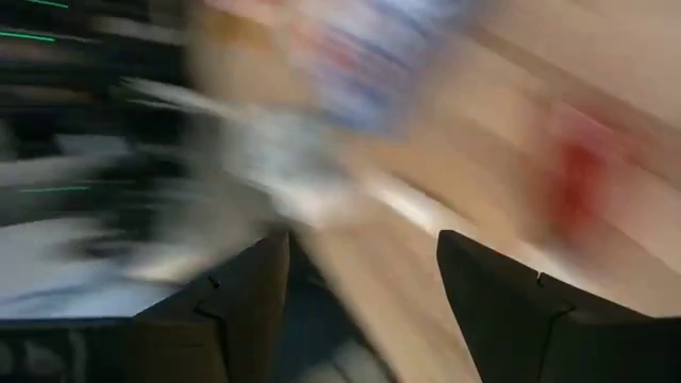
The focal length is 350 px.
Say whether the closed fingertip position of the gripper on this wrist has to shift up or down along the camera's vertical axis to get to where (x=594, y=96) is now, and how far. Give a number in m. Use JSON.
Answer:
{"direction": "up", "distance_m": 0.073}

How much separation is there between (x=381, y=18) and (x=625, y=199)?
229 mm

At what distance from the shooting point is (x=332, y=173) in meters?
0.391

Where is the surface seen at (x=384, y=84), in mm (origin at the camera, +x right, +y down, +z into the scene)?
(40, -98, 314)

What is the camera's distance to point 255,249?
0.290 ft

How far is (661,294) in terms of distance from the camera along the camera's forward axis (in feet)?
0.607

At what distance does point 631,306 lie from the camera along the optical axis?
0.196m

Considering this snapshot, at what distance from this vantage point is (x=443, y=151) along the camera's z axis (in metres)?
0.277

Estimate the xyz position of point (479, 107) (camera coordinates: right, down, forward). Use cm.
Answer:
(9.9, -6.1, 24.8)

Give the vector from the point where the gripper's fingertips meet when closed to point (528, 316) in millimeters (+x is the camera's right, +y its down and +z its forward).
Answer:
(25, 5, -43)

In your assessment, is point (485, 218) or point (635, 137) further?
point (485, 218)

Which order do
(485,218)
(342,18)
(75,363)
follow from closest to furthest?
(75,363), (485,218), (342,18)

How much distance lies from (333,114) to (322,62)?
0.190 ft

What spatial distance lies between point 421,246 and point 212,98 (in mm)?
516

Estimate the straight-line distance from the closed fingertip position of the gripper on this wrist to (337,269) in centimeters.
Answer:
31.0

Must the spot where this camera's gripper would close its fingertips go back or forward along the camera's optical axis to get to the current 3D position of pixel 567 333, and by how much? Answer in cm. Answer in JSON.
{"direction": "back", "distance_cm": 5.2}

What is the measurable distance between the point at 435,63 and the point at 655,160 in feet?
0.502

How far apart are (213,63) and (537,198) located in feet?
1.898

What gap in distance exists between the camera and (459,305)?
3.67 inches

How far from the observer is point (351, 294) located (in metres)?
0.397

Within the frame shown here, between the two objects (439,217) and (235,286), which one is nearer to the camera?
(235,286)

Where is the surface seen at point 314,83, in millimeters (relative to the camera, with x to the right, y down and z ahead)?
(-30, -124, 395)

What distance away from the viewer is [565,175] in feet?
0.695

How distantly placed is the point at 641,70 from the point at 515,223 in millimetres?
111

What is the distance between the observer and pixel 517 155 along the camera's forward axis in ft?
0.760

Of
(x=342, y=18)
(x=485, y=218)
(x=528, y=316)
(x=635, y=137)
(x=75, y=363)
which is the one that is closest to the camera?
(x=75, y=363)

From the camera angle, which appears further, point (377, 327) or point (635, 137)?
point (377, 327)
